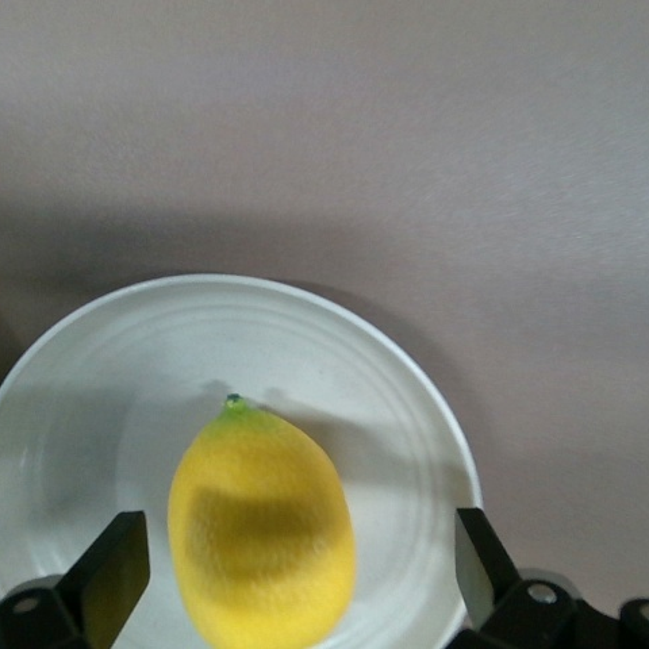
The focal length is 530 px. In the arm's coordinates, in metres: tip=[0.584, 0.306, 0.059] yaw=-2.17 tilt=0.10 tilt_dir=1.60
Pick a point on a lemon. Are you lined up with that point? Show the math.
Lemon: at (261, 534)
Spot straight below the gripper: (302, 517)
Offset right in the image ≈ -0.012 m
Offset up in the image ≈ -0.001 m
Image right, in the arm's axes = (cos(yaw), sin(yaw)) = (cos(-2.17), sin(-2.17)) = (-0.564, -0.826)
Image up, in the arm's axes = (-sin(yaw), cos(yaw)) = (0.826, -0.564)
Move = offset right × image right + offset up × image up = -0.012 × (-0.564, -0.826) + (-0.001) × (0.826, -0.564) = (0.006, 0.010) m
Target = tip + move = (0.584, 0.306) + (0.006, 0.010) = (0.590, 0.316) m
Length of the move = √(0.006² + 0.010²) = 0.012 m
Lined up (within 0.02 m)? 0.012 < 0.02, so yes
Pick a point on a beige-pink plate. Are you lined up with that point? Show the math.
Beige-pink plate: at (361, 365)
Spot straight below the gripper: (302, 517)
Offset right in the image ≈ 0.018 m
Offset up in the image ≈ 0.038 m
Image right, in the arm's axes = (cos(yaw), sin(yaw)) = (cos(-2.17), sin(-2.17)) = (-0.564, -0.826)
Image up, in the arm's axes = (-sin(yaw), cos(yaw)) = (0.826, -0.564)
Move = offset right × image right + offset up × image up = 0.018 × (-0.564, -0.826) + 0.038 × (0.826, -0.564) = (0.021, -0.036) m
Target = tip + move = (0.584, 0.306) + (0.021, -0.036) = (0.605, 0.270) m
Length of the move = √(0.021² + (-0.036)²) = 0.042 m
Lined up (within 0.02 m)? 0.042 ≥ 0.02, so no
